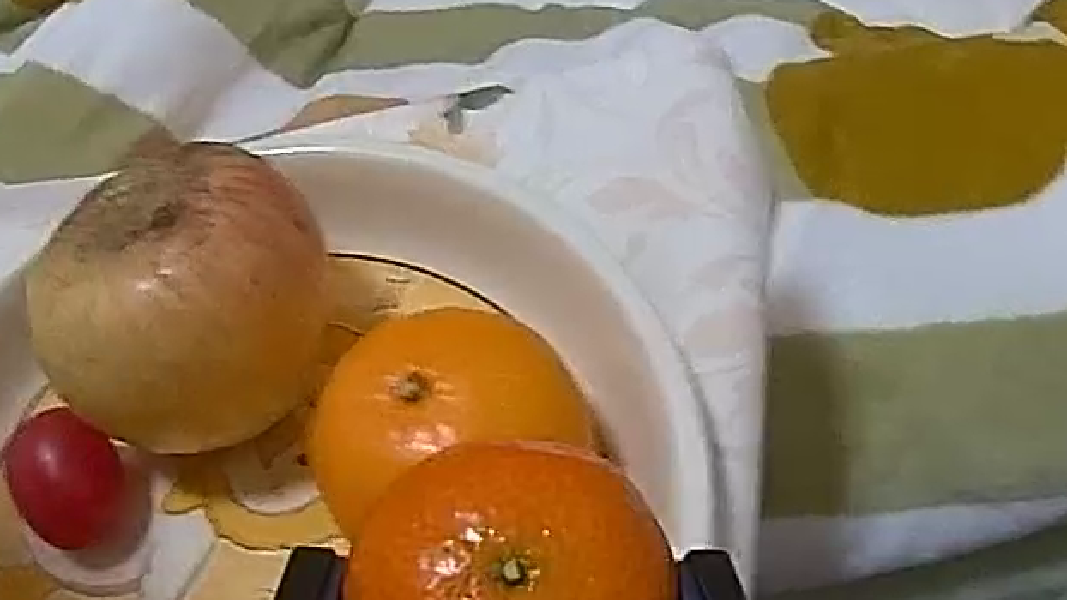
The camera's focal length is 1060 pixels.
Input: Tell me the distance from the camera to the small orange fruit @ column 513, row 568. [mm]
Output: 101mm
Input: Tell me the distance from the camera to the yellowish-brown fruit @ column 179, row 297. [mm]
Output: 207mm
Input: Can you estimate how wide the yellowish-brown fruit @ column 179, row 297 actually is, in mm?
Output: 68mm
